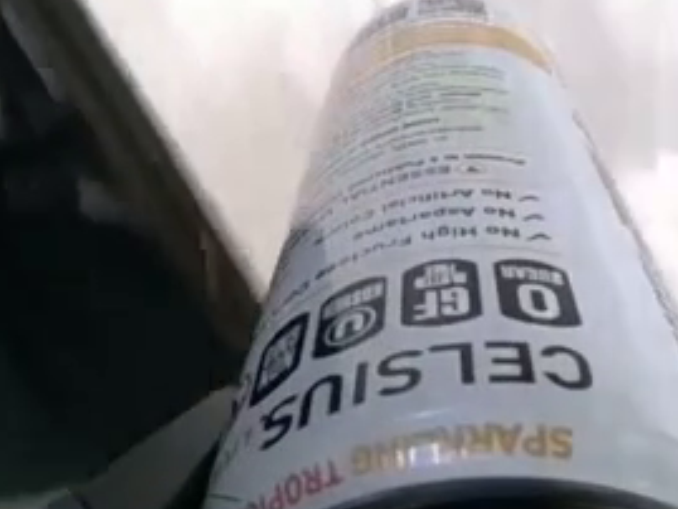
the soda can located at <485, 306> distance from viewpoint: 3 inches
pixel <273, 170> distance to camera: 10 inches
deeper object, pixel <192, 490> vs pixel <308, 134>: Pixel <308, 134>
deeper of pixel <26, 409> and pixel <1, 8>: Pixel <26, 409>
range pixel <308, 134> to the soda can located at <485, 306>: 7 inches
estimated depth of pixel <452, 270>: 3 inches
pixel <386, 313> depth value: 3 inches
